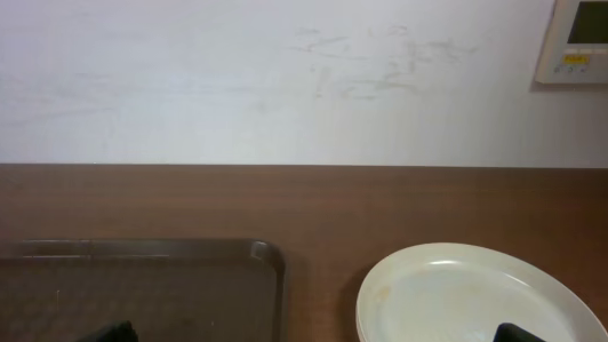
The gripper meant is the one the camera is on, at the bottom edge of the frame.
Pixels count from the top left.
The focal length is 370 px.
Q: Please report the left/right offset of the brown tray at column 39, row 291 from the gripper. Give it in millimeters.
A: 264 to the left
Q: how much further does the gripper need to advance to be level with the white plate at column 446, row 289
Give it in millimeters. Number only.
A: 218
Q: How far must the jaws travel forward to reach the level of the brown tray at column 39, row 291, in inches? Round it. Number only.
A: 8
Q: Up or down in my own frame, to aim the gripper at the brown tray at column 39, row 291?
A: down
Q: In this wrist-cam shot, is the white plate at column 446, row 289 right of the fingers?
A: yes
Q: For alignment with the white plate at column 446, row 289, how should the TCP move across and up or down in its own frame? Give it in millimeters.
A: 127 to the right / 150 down
